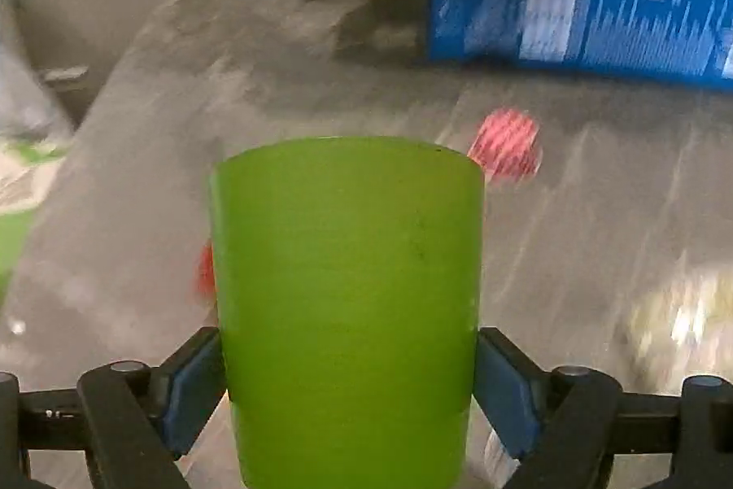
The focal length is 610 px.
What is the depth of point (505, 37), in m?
0.454
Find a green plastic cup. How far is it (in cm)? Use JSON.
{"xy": [345, 246], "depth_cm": 11.1}
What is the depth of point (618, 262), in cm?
35.0
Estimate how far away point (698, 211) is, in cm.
36.8
